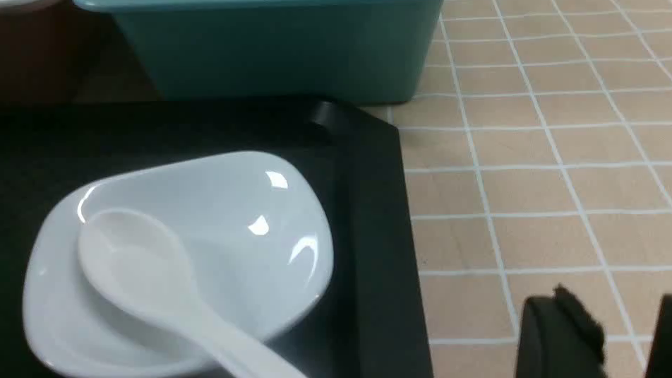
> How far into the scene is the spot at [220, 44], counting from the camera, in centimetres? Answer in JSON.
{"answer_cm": 37.4}
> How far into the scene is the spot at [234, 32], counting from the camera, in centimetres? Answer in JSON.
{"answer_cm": 36.6}
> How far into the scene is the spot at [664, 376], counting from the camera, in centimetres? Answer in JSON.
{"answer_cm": 9.9}
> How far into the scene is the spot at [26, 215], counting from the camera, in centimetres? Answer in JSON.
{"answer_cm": 35.0}
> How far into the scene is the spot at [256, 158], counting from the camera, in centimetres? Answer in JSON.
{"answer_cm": 31.8}
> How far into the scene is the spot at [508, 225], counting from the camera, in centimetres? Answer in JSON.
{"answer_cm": 32.6}
